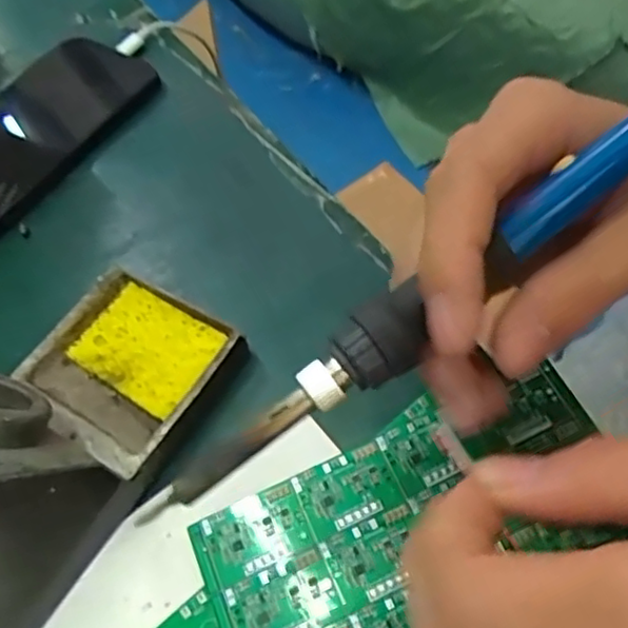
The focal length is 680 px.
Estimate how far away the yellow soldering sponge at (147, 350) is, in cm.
27.0
